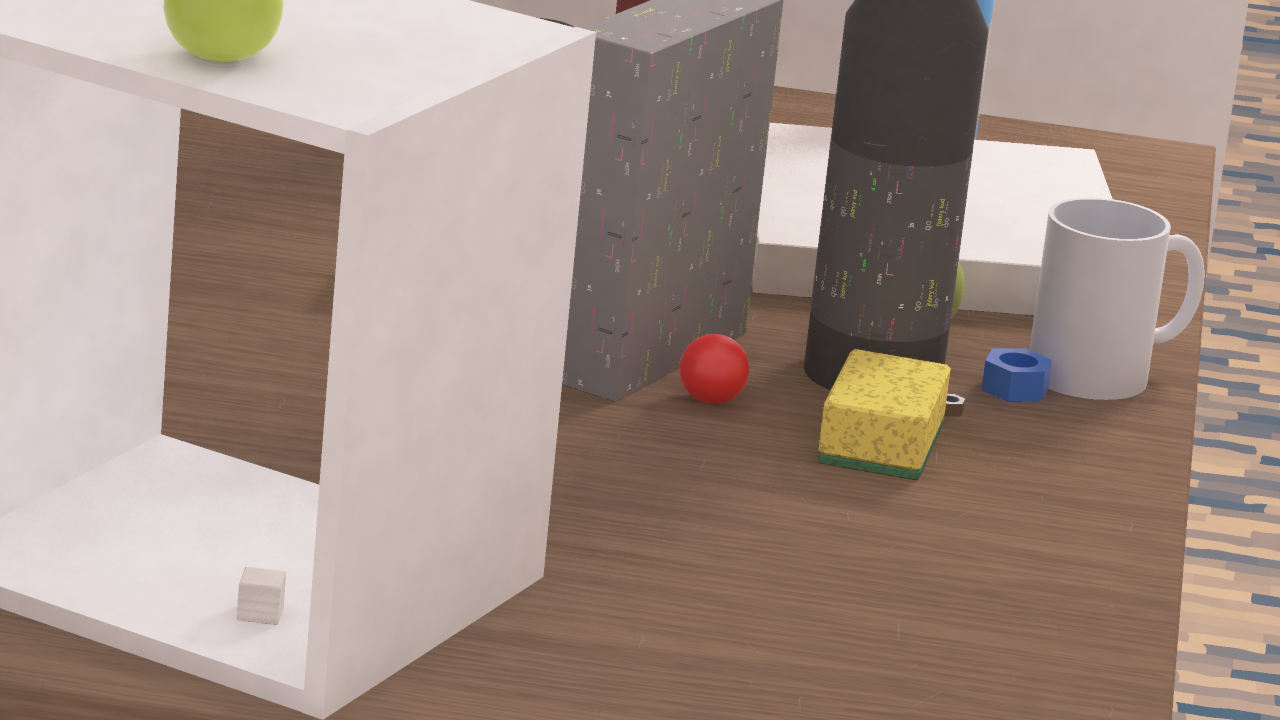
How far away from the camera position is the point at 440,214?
2254 mm

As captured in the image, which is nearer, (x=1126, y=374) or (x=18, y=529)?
(x=18, y=529)

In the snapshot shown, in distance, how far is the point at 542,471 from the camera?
2.437m

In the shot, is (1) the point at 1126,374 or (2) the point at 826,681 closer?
(2) the point at 826,681

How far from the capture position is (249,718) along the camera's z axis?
227.8cm

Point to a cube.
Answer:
[261, 595]

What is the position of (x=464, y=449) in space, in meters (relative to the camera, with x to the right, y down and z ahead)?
(-0.092, 0.047, 2.347)

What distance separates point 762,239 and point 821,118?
374 millimetres

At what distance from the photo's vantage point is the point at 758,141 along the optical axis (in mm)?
2789

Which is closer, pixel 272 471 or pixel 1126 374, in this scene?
pixel 272 471

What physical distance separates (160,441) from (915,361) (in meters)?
0.473

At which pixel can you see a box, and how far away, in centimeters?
(669, 186), 270.3 centimeters

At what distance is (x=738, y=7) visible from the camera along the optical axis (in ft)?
8.981

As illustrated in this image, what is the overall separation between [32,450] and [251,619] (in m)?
0.189

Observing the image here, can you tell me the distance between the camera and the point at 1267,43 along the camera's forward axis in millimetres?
6439

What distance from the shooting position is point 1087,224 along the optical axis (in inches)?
111.58

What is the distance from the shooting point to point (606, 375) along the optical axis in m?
2.717

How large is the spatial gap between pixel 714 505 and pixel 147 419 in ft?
1.087

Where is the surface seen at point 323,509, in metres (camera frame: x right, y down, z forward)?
(-0.160, 0.075, 2.245)
